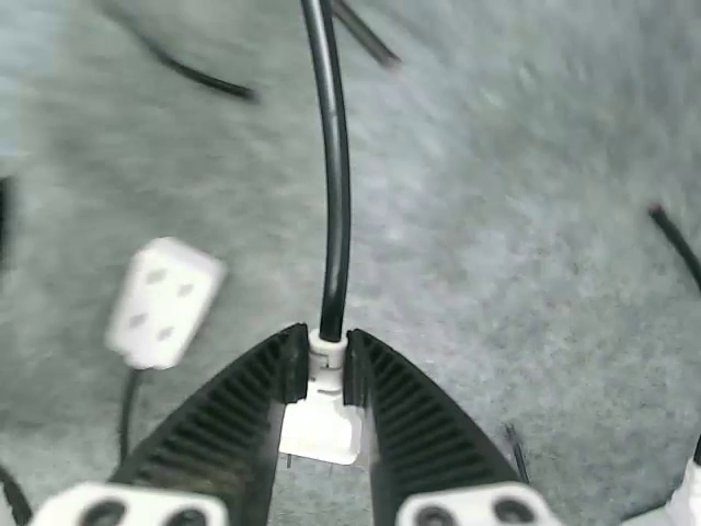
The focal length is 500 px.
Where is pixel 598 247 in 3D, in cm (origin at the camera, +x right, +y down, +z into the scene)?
(10.9, -0.5, 21.5)

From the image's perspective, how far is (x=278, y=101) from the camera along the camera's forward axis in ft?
0.646

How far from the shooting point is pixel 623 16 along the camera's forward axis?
18.3 centimetres

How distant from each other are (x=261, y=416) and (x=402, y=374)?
0.108ft

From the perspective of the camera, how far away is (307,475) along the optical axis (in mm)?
265

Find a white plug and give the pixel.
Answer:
(321, 421)

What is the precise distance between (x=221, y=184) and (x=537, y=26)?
0.450 feet

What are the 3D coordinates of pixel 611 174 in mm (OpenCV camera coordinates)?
(109, -34, 204)

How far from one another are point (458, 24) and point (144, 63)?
12.0 centimetres

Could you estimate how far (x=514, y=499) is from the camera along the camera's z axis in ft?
0.247

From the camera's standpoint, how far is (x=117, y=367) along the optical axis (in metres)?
0.244

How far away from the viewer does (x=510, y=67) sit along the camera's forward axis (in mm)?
191

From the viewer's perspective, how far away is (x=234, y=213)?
0.704 ft

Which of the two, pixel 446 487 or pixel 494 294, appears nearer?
pixel 446 487

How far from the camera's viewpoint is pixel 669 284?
0.722ft

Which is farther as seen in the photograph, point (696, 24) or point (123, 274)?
point (123, 274)

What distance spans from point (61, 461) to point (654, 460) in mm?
310

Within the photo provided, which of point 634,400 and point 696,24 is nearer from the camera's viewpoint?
point 696,24
